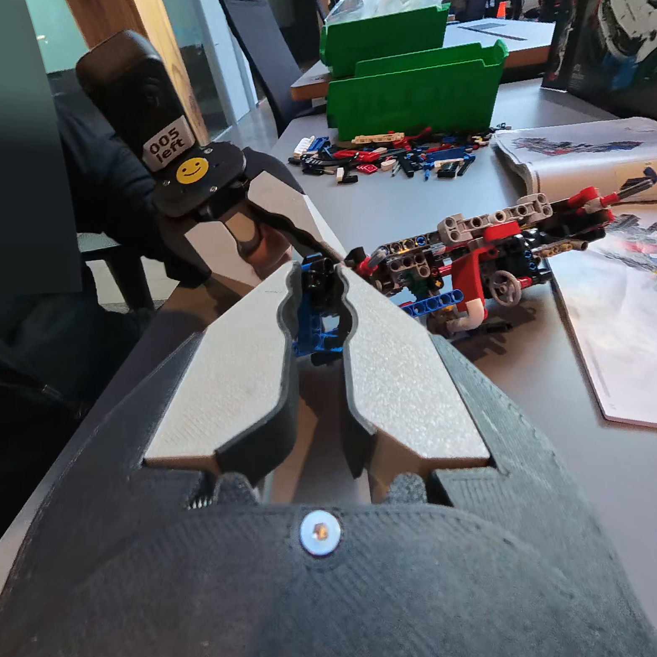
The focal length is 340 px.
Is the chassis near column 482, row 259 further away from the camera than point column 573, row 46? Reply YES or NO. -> NO
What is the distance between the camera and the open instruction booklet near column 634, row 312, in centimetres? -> 24.0 centimetres
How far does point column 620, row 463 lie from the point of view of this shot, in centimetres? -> 18.0 centimetres
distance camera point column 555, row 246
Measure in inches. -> 8.7 inches
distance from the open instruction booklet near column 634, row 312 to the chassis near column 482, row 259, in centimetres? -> 12.1 centimetres
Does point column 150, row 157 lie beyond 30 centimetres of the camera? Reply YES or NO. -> NO
